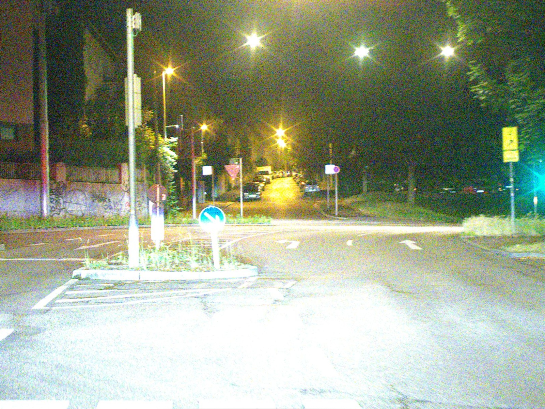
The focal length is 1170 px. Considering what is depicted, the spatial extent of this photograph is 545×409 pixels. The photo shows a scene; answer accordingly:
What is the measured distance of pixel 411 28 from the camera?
75.0 meters

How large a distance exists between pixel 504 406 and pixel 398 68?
220 ft

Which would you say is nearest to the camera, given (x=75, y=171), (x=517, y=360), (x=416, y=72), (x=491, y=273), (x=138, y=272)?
(x=517, y=360)

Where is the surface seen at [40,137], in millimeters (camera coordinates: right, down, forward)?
(-10415, -2984, 52108)

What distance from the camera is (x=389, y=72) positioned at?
253 feet

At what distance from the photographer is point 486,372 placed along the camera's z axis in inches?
377

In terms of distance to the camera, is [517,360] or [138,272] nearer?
[517,360]

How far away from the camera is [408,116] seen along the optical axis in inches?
2872

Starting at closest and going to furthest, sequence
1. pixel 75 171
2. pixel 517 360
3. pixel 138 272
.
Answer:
pixel 517 360 → pixel 138 272 → pixel 75 171

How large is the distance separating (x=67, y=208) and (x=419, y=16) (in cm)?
3598

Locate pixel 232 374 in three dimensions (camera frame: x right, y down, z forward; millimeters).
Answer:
(-316, 1345, 9301)

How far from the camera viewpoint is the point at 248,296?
51.0 feet

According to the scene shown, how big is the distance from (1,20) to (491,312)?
1597 inches

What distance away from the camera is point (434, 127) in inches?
2829

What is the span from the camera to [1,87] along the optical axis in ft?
166

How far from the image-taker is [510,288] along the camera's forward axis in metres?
17.0

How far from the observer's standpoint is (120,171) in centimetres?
5156

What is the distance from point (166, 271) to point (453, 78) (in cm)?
5580

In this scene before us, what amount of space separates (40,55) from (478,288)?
127 feet

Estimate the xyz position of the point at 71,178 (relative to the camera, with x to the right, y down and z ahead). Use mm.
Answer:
(-8461, -1096, 48952)

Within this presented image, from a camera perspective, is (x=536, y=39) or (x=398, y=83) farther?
(x=398, y=83)

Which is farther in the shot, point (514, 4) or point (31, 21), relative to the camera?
point (31, 21)

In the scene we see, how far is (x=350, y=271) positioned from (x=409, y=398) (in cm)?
1190
